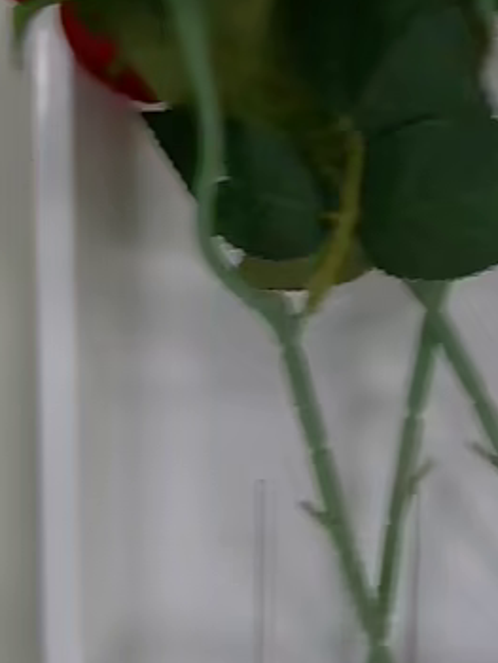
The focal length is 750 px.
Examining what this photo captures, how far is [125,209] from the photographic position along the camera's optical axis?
0.852ft

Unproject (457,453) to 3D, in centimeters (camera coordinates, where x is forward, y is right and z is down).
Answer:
(24.9, 6.8, 4.1)

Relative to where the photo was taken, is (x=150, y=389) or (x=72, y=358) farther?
(x=150, y=389)

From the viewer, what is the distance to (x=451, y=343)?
0.814 ft

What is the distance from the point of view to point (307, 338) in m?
0.254

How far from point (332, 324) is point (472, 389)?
0.049 metres

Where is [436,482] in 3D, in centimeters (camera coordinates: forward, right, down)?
(24.9, 6.2, 5.0)

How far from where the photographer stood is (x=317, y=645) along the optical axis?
0.823 ft

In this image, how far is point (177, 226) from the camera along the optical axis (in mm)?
261

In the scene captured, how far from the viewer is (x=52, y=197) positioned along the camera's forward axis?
8.62 inches

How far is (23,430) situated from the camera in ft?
0.875

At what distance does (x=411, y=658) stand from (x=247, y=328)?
12.5 centimetres

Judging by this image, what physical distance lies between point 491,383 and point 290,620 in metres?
0.104

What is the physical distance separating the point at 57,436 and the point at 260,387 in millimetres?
71

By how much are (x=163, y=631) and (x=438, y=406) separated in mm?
124

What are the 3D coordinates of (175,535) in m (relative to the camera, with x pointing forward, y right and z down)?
(0.257, -0.026, 0.072)

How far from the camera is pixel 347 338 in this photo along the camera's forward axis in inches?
9.94

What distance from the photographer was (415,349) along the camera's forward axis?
25.0cm

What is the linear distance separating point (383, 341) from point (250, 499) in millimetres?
69
